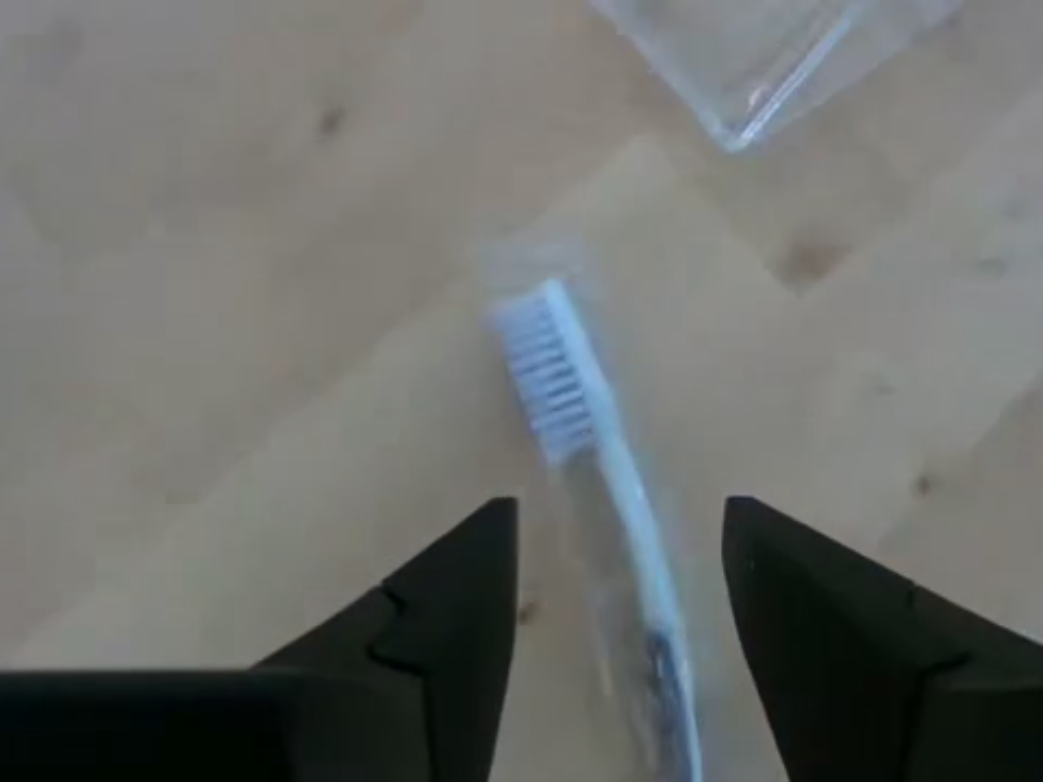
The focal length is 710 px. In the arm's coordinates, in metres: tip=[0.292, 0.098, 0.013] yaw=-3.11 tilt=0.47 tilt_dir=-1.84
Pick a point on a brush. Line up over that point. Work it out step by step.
Brush: pixel (555, 368)
Spot straight below the gripper: (586, 511)
Gap right in the image ≈ -0.006 m
Gap up in the image ≈ 0.027 m
Image right, in the arm's axes = (cos(yaw), sin(yaw)) = (cos(-3.11), sin(-3.11)) = (-1.000, -0.032)
Image up, in the arm's axes = (-sin(yaw), cos(yaw)) = (0.032, -1.000)
Move = gap right × image right + gap up × image up = -0.006 × (-1.000, -0.032) + 0.027 × (0.032, -1.000) = (0.007, -0.027) m
Goal = tip + move = (0.292, 0.098) + (0.007, -0.027) = (0.299, 0.071) m
Distance to move = √(0.007² + (-0.027)²) = 0.028 m
Lined up to begin with (within 0.02 m)? 0.028 ≥ 0.02, so no
